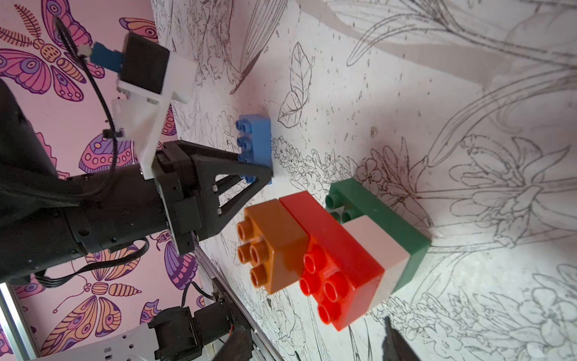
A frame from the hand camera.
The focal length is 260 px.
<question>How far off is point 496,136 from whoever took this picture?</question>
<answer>About 10 cm.</answer>
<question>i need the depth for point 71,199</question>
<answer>About 19 cm.</answer>
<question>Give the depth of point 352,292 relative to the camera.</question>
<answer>About 11 cm.</answer>
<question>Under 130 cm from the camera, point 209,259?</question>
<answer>Yes.</answer>
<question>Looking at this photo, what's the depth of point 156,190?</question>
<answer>About 22 cm.</answer>
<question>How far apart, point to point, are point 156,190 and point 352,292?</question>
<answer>About 18 cm.</answer>
